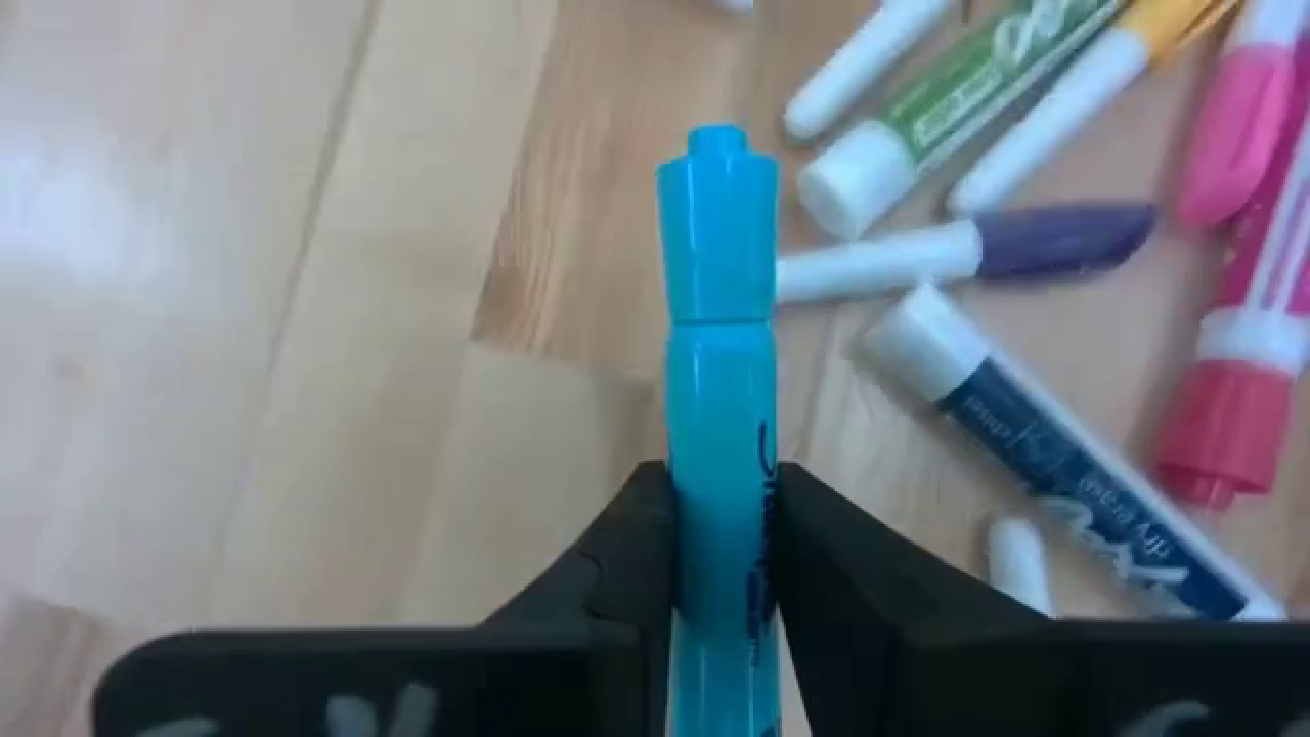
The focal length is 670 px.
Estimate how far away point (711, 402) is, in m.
0.09
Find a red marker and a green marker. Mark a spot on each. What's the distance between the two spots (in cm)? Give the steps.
Red marker: at (1225, 426), depth ≈ 12.7 cm
Green marker: at (870, 166), depth ≈ 13.2 cm
Offset across the image ≈ 8.5 cm
Depth offset = 13.2 − 12.7 = 0.5 cm
Straight-line distance = √(offset across the image² + depth offset²) = √(8.5² + 0.5²) = 8.5 cm
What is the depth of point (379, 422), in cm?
14.9
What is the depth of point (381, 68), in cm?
15.8
